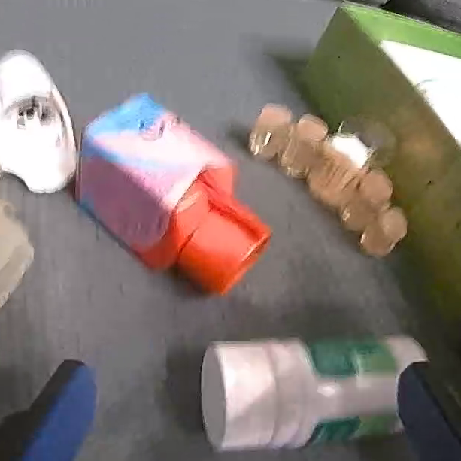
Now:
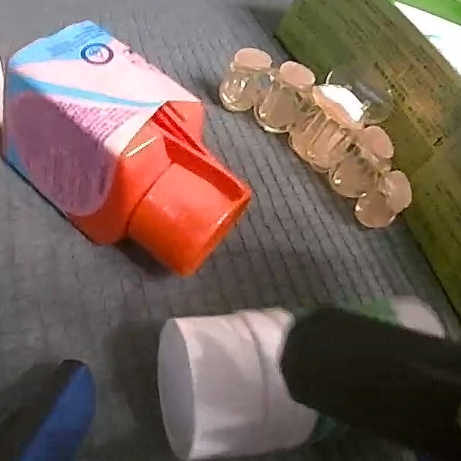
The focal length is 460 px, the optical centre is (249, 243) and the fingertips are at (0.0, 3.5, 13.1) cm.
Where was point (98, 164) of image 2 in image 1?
[156, 214]
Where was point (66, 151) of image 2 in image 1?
[131, 203]
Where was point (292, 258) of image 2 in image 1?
[306, 283]
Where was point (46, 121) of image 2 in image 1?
[115, 180]
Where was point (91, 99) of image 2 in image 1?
[150, 165]
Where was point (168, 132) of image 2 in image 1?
[209, 188]
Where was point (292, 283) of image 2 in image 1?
[306, 304]
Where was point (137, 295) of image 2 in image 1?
[184, 310]
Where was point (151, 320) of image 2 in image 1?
[195, 331]
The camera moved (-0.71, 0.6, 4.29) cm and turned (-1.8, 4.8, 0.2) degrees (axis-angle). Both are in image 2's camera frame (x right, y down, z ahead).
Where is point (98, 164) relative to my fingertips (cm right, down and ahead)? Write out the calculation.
Same point in image 1: (156, 214)
Lens distortion: too large to triangulate
Depth ≈ 11.4 cm
Right of the camera ≈ -3.9 cm
Down from the camera ≈ -2.1 cm
From the fingertips = (right, down, depth) - fingertips = (-3.9, -2.1, 11.4) - (0.0, 3.5, 13.1) = (-3.9, -5.6, -1.7) cm
Between the fingers? no
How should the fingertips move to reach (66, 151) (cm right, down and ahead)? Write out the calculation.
Same point in image 1: (131, 203)
Lens distortion: too large to triangulate
Depth ≈ 11.8 cm
Right of the camera ≈ -5.1 cm
Down from the camera ≈ -2.6 cm
From the fingertips = (right, down, depth) - fingertips = (-5.1, -2.6, 11.8) - (0.0, 3.5, 13.1) = (-5.1, -6.1, -1.3) cm
Between the fingers? no
